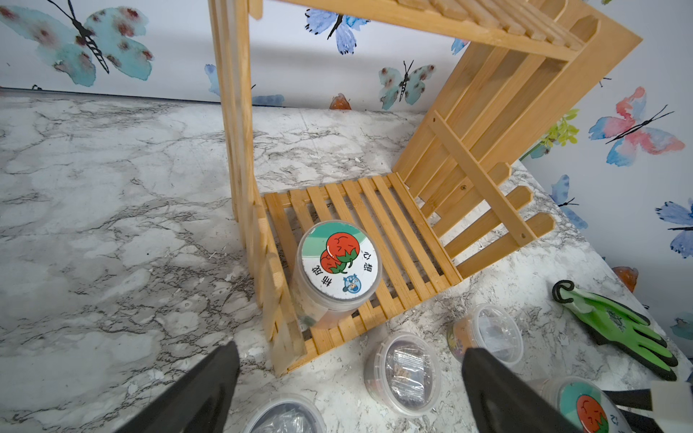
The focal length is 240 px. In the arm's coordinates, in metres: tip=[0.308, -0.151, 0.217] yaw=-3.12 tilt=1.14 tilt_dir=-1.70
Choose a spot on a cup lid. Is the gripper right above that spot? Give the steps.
Cup lid: pixel (340, 260)
Going straight down, the gripper lands at: (289, 394)
Error right in the image ≈ 0.021 m
Error up in the image ≈ 0.092 m
Image right, in the arm's axes = (cos(yaw), sin(yaw)) = (cos(-3.12), sin(-3.12)) = (-1.000, -0.022)
Image up, in the arm's axes = (-sin(yaw), cos(yaw)) = (0.022, -1.000)
Move = error right * image right + error up * image up = 0.021 * (-1.000, -0.022) + 0.092 * (0.022, -1.000) = (-0.019, -0.092) m
Goal = tip + move = (0.308, -0.151) + (-0.019, -0.092) = (0.289, -0.243) m
Length of the move = sqrt((-0.019)^2 + (-0.092)^2) = 0.094 m
Lined up (within 0.02 m)? 0.094 >= 0.02, so no
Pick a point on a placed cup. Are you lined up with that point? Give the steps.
Placed cup: pixel (487, 328)
Going straight down, the gripper lands at: (289, 394)
Error right in the image ≈ 0.223 m
Error up in the image ≈ 0.063 m
Image right, in the arm's axes = (cos(yaw), sin(yaw)) = (cos(-3.12), sin(-3.12)) = (-1.000, -0.022)
Image up, in the arm's axes = (-sin(yaw), cos(yaw)) = (0.022, -1.000)
Move = error right * image right + error up * image up = 0.223 * (-1.000, -0.022) + 0.063 * (0.022, -1.000) = (-0.222, -0.068) m
Goal = tip + move = (0.308, -0.151) + (-0.222, -0.068) = (0.086, -0.219) m
Length of the move = sqrt((-0.222)^2 + (-0.068)^2) = 0.232 m
Lined up (within 0.02 m)? 0.232 >= 0.02, so no
